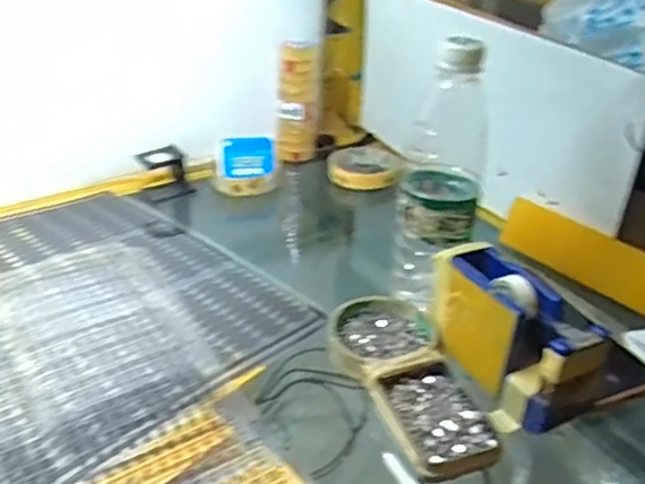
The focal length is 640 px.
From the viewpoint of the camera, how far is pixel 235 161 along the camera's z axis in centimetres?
76.4

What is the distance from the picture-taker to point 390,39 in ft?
2.706

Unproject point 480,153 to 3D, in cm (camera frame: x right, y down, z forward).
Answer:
(17.9, -10.1, 72.7)

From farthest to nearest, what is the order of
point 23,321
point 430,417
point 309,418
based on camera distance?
point 309,418, point 23,321, point 430,417

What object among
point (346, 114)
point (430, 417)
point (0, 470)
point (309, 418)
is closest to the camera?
point (0, 470)

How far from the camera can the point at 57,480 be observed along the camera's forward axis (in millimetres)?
386

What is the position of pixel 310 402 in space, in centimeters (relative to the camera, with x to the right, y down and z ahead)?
(-1.3, 17.2, 69.1)

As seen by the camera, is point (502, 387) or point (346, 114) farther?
point (346, 114)

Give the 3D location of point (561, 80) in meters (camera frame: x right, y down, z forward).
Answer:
(0.218, -0.147, 0.583)

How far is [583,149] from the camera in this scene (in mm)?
604

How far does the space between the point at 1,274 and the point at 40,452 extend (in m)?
0.231

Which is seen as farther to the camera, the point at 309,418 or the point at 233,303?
the point at 309,418

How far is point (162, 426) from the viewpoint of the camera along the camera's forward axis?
427 millimetres

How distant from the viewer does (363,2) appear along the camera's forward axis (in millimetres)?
857

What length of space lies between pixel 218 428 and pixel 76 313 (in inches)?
7.17

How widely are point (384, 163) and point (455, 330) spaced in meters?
0.382

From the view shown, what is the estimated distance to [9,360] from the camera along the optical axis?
18.94 inches

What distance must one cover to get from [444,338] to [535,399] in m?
0.095

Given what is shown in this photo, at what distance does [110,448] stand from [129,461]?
2.0 cm

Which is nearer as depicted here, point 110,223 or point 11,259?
point 11,259

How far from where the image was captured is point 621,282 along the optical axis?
62.6 centimetres

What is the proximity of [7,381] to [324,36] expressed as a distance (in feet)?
2.057

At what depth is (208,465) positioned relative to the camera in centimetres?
39.8
